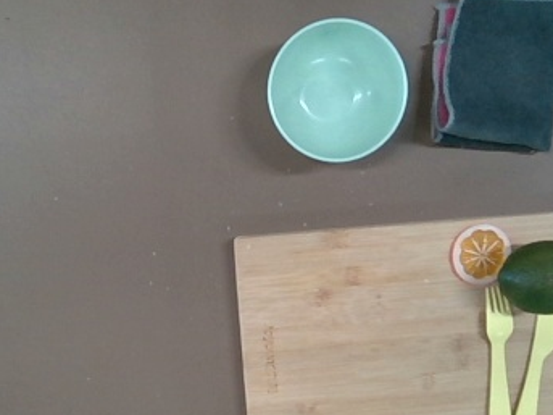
At what distance from the camera does the point at (347, 388) appear?
A) 40.1 cm
B) 60.8 cm
B) 60.8 cm
Is the point at (265, 257) less than 100 cm away from where the picture was taken?
A) Yes
B) No
A) Yes
What's the length of the vector from the point at (265, 257) to the point at (405, 149)?
A) 16.8 cm
B) 24.9 cm
A) 16.8 cm
I need to know if the point at (331, 165) is closer than 30 cm to the camera.
A) No
B) Yes
A) No
Range to the point at (518, 46)?
A) 127.0 cm
B) 86.4 cm
C) 58.8 cm
C) 58.8 cm
How far into the scene is the point at (102, 167), counting from the camera?
A) 58.7 cm
B) 35.6 cm
C) 21.7 cm
A) 58.7 cm
the camera and the point at (263, 23) less than 30 cm apart?
A) No
B) Yes
A) No
What's the distance from my viewpoint to the point at (405, 149)?
A) 39.5 cm
B) 60.5 cm
B) 60.5 cm
